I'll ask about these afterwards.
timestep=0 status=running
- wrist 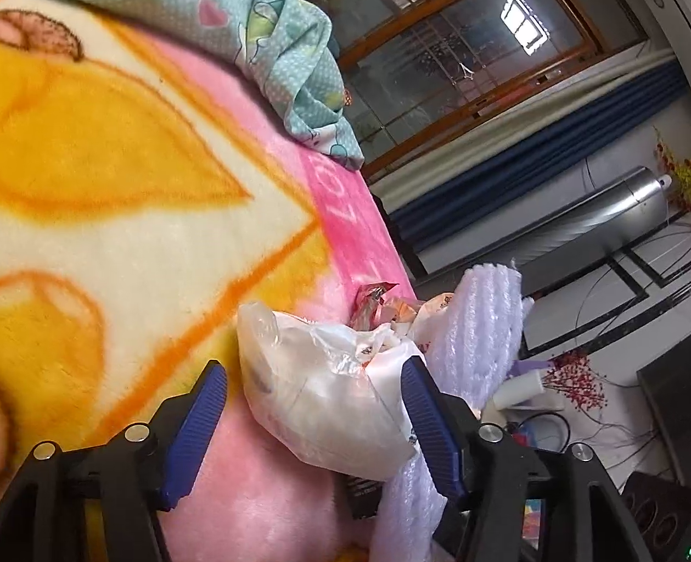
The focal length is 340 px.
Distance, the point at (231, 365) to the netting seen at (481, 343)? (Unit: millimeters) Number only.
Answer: 105
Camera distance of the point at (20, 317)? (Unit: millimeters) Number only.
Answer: 64
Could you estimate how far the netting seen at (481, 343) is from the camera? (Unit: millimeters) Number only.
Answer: 133
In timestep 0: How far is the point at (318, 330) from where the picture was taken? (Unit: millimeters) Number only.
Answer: 126
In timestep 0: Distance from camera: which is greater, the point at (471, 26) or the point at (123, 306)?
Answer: point at (471, 26)
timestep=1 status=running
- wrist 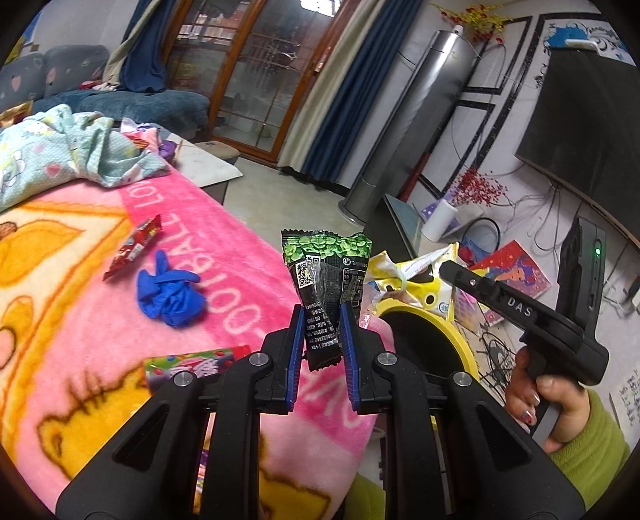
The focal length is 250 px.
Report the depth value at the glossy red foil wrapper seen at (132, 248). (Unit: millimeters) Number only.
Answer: 212
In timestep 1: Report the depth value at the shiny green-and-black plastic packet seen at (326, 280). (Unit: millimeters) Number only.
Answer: 116
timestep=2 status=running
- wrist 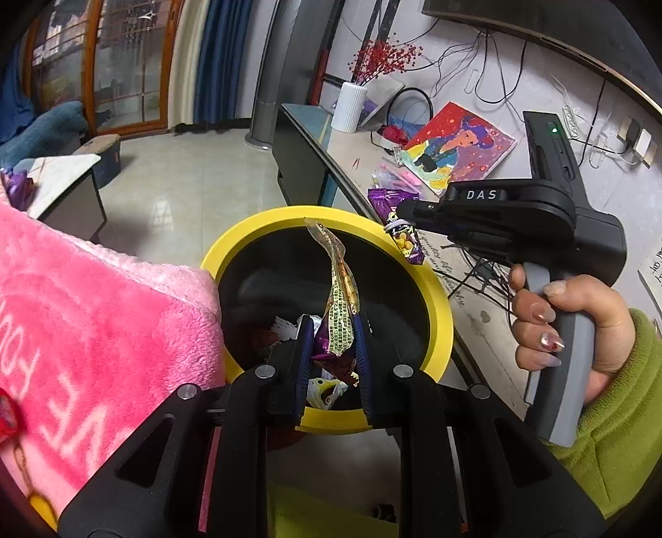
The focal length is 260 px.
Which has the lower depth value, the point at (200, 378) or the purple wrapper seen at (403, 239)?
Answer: point at (200, 378)
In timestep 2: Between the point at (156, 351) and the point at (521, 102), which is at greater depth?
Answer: point at (521, 102)
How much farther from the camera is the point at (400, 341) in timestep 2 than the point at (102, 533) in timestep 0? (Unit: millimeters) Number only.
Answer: 278
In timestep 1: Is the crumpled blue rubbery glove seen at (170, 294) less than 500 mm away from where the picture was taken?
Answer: Yep
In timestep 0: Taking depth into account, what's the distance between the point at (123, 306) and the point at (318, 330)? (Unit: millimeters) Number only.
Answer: 73
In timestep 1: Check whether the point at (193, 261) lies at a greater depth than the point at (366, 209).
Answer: Nope
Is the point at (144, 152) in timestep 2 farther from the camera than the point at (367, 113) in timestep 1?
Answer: Nope
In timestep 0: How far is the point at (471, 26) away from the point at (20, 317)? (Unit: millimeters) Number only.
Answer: 2591
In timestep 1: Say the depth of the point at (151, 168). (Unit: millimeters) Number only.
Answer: 345
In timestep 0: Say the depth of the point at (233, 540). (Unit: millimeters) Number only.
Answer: 91
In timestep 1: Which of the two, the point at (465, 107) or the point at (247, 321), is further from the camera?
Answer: point at (465, 107)
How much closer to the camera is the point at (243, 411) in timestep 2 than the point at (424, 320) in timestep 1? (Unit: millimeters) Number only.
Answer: 412
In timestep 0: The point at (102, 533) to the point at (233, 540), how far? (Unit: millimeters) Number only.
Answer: 49
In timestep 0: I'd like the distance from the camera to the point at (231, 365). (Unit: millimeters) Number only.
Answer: 130
